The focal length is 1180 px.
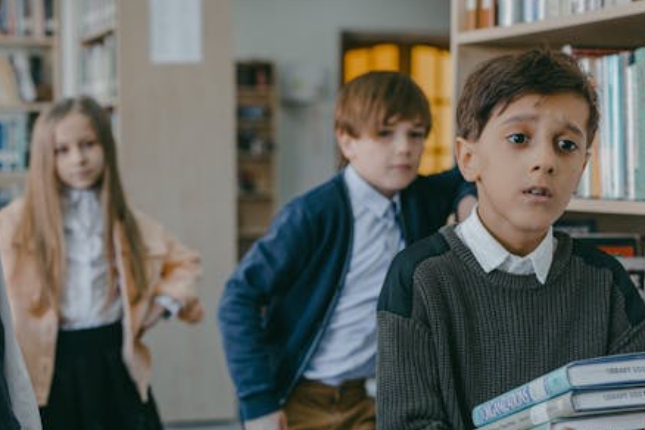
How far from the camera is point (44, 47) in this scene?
6.46 meters

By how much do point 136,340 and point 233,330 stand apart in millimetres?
576

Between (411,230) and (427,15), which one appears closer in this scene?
(411,230)

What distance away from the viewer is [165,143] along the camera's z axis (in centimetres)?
527

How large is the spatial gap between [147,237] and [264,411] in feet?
2.75

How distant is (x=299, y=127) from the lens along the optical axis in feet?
32.3

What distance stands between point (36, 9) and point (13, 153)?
2.53 feet

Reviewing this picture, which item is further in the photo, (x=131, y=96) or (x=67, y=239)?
(x=131, y=96)

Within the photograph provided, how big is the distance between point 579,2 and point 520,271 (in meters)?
1.04

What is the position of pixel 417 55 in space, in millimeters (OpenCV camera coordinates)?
(803, -1353, 10183)

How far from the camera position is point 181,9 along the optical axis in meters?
5.29

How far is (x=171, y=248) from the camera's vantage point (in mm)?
2988

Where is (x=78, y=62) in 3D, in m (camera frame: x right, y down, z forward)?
(-1.29, -0.80, 6.23)

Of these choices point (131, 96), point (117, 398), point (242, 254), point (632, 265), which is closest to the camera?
point (632, 265)

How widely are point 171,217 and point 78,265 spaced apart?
2494 millimetres

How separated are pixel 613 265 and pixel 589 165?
0.85m

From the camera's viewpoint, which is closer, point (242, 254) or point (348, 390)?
point (348, 390)

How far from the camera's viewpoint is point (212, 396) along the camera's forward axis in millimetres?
5341

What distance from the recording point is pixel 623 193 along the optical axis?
2.20 metres

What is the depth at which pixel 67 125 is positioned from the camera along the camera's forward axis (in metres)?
2.79

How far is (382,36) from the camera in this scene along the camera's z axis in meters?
10.1

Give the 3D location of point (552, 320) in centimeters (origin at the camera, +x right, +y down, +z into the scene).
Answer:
(27, 12, 141)

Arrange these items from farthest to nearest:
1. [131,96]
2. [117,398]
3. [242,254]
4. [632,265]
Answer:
1. [242,254]
2. [131,96]
3. [117,398]
4. [632,265]
